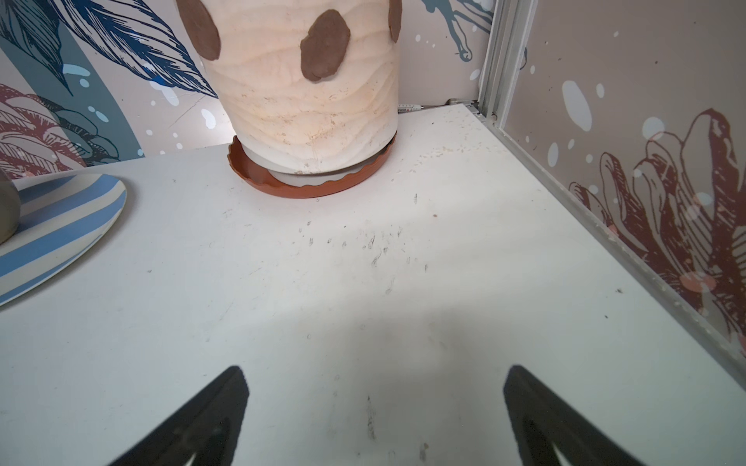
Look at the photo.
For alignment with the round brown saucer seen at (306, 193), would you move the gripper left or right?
left
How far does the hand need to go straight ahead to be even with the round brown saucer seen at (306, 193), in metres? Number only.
0.214
